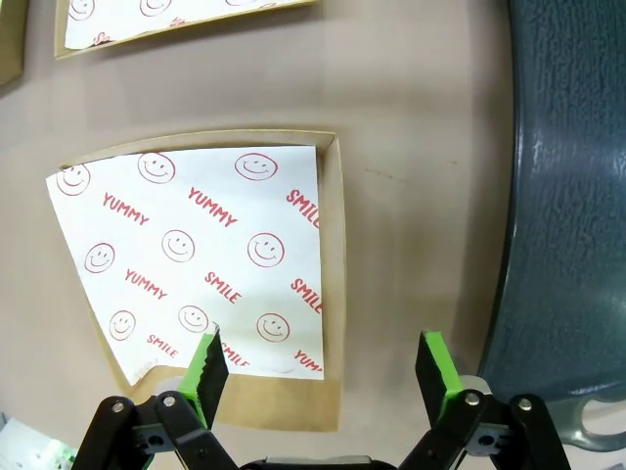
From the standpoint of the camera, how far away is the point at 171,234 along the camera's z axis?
16.6cm

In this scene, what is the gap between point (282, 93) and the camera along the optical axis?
0.146m

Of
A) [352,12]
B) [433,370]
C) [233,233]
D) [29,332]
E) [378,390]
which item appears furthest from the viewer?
[29,332]

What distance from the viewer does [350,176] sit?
15.5 centimetres

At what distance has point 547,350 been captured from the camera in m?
0.166

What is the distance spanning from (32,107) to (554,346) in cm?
34.2

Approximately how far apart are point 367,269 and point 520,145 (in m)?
0.093

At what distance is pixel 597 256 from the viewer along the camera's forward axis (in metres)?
0.145

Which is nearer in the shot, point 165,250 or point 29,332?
point 165,250

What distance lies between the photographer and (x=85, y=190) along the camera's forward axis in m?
0.139

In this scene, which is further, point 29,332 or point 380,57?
point 29,332

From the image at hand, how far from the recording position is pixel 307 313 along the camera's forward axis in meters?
0.179

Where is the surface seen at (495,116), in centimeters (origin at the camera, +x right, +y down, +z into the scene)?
(8.1, -5.7, 13.8)

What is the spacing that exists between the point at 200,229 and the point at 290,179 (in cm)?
5.1

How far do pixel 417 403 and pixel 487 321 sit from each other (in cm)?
6.7

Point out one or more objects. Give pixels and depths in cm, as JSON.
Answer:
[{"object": "empty lined box", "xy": [197, 255], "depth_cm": 17.2}]

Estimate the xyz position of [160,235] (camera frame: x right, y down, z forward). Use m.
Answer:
(-0.076, -0.004, 0.165)

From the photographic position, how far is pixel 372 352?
7.23 inches
